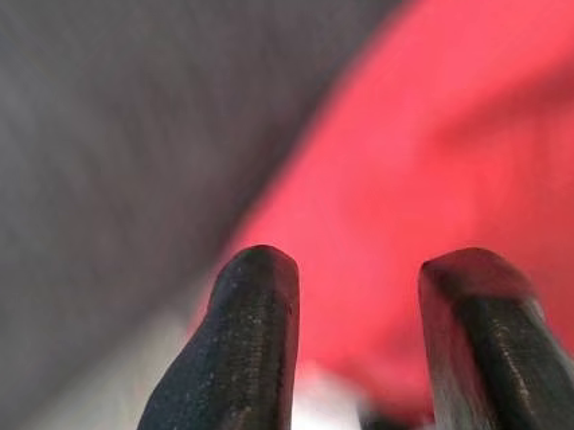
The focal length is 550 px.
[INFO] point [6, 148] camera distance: 26.4 cm
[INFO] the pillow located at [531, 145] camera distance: 23.2 cm
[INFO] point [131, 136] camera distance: 27.5 cm
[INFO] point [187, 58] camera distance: 27.1 cm
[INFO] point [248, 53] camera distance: 27.6 cm
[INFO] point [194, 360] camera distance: 6.6 cm
